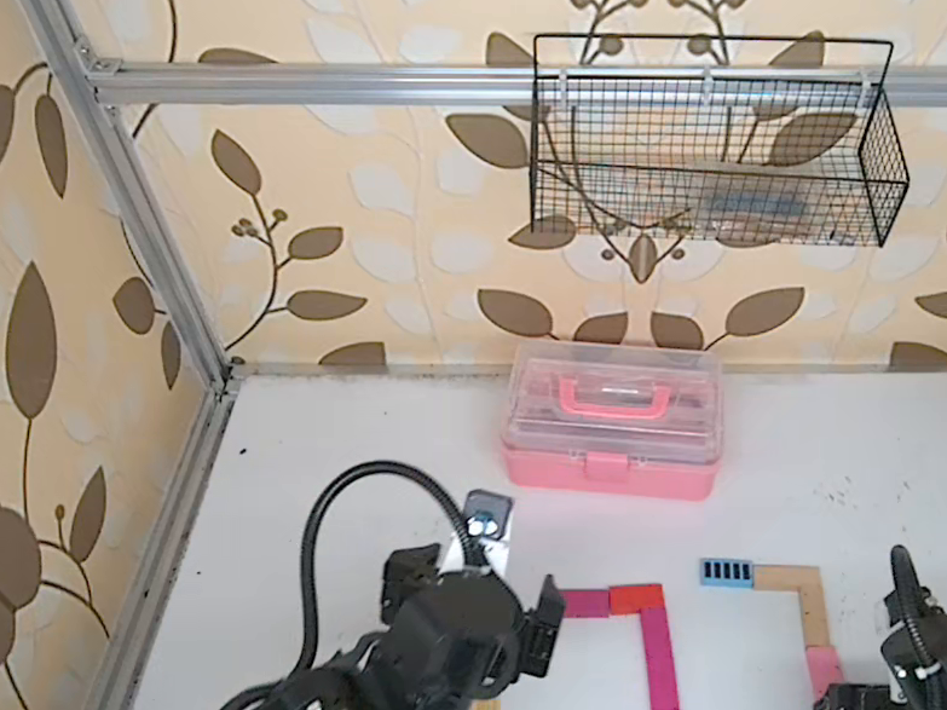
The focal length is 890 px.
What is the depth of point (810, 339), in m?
1.22
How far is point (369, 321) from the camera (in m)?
1.20
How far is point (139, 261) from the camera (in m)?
1.09
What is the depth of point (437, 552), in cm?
73.5
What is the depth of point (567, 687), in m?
0.97
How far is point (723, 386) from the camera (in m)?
1.19
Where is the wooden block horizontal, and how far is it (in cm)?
(803, 578), 102.0 cm
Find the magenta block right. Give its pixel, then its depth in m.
(662, 686), 0.929 m
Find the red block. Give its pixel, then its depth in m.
(629, 600), 0.993 m
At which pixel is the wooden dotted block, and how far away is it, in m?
(816, 624), 0.980 m
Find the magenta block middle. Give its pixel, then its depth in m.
(658, 642), 0.970 m
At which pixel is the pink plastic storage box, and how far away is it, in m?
(617, 421), 1.014 m
